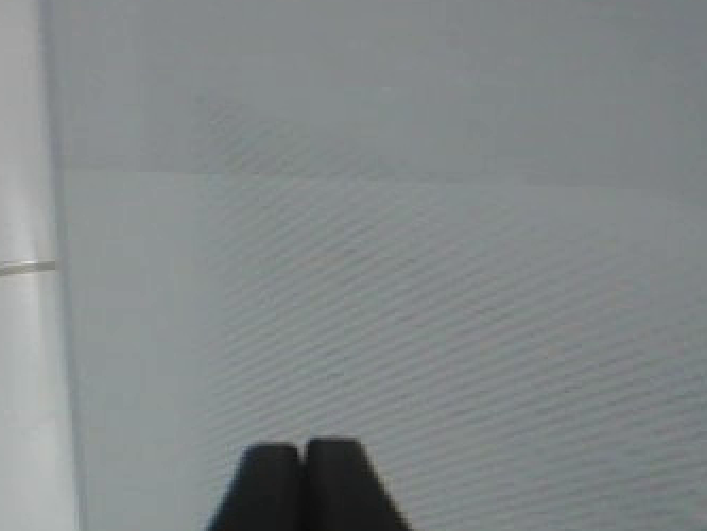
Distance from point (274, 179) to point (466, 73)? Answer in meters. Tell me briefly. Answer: Straight line: 0.048 m.
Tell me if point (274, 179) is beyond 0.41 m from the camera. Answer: No
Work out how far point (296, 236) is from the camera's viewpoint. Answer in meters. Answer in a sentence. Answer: I'd estimate 0.201 m.
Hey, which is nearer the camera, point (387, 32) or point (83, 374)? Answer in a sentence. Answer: It's point (387, 32).
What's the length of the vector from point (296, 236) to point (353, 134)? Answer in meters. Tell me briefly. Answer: Roughly 0.029 m in a straight line.
